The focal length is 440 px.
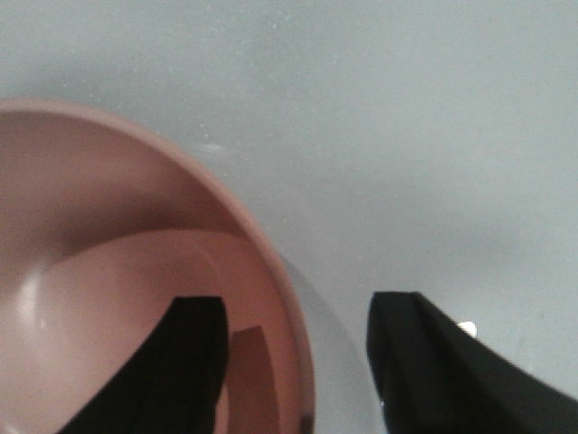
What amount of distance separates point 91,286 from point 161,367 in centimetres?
8.4

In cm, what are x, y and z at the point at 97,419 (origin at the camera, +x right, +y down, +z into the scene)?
(-3.0, 3.3, 7.1)

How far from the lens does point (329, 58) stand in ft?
0.516

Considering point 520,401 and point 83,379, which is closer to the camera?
point 520,401

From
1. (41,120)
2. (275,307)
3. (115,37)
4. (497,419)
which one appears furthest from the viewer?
(115,37)

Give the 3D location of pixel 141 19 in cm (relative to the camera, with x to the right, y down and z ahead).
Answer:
(-5.3, -6.9, 16.5)

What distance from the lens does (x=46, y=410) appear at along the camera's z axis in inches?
5.77

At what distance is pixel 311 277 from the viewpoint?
0.160 meters

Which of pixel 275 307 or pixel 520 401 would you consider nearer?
pixel 520 401

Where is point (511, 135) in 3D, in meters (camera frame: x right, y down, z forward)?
(0.076, -0.024, 0.151)

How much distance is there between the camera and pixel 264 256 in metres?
0.149

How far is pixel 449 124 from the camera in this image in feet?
0.501

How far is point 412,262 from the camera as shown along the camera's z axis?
0.156 m

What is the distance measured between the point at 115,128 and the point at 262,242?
0.058m

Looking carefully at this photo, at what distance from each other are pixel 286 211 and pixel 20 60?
0.384 ft

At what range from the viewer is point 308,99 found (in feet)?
0.520

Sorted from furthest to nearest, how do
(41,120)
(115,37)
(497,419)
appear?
(115,37) > (41,120) > (497,419)

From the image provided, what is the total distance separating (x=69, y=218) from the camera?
0.147m

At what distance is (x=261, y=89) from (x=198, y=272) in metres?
0.068

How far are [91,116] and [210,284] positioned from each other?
0.078 metres

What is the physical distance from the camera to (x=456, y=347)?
0.263 ft

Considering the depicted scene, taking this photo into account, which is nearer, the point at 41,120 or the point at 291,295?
the point at 41,120

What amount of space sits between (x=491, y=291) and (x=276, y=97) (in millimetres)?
100
